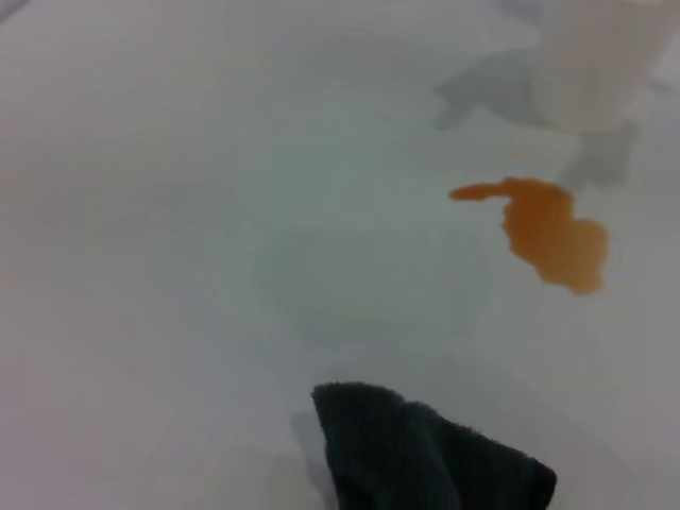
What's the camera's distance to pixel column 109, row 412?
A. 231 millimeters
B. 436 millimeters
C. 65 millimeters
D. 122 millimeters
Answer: A.
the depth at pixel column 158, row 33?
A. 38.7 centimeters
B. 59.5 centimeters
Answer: A.
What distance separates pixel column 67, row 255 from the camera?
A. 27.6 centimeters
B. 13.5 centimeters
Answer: A.
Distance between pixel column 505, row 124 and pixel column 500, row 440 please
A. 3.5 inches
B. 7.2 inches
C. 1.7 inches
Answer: B.
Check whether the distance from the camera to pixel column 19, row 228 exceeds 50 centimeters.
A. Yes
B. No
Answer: B.
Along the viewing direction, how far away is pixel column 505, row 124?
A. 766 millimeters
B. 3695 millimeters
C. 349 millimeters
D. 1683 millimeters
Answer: C.
